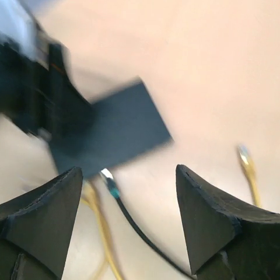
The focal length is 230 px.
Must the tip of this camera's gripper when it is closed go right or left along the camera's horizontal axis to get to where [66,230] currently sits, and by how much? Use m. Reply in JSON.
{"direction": "left", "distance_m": 0.030}

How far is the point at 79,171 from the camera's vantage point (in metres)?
0.143

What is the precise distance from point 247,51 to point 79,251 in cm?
38.4

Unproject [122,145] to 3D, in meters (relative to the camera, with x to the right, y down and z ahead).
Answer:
(-0.024, 0.008, 0.306)

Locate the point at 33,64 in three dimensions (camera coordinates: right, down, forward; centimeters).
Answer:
(-9.2, -6.5, 19.6)

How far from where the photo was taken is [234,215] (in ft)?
0.231

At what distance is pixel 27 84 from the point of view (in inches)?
8.12

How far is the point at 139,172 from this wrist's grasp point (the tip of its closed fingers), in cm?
17.5

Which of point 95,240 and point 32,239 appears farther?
point 95,240

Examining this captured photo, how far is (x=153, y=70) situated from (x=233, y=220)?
0.324 metres

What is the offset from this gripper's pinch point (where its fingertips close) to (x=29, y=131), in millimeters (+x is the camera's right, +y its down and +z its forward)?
(-105, -30, 85)

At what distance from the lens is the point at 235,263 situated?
0.064 metres

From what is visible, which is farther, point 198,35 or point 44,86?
point 198,35

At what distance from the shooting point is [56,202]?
0.103 m

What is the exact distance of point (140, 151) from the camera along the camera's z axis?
30.3 cm

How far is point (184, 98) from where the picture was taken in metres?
0.347

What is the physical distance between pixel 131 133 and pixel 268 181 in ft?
0.650

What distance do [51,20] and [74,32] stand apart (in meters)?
0.052

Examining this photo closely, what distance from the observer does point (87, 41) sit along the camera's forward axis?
1.240 ft

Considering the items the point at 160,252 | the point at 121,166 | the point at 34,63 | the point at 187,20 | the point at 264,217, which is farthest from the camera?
the point at 187,20

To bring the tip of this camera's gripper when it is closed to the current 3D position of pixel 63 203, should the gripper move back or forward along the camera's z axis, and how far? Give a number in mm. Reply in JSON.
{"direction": "back", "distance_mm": 38}

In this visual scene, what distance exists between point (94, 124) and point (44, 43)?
0.434 feet

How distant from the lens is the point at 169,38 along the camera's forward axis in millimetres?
375

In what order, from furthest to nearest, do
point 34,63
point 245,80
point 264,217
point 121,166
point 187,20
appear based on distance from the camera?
point 187,20 → point 245,80 → point 121,166 → point 34,63 → point 264,217

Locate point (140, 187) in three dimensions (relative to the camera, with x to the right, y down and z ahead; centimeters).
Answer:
(0.0, 6.5, 31.6)

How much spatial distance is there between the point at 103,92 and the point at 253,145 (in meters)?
0.232

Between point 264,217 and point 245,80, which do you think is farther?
point 245,80
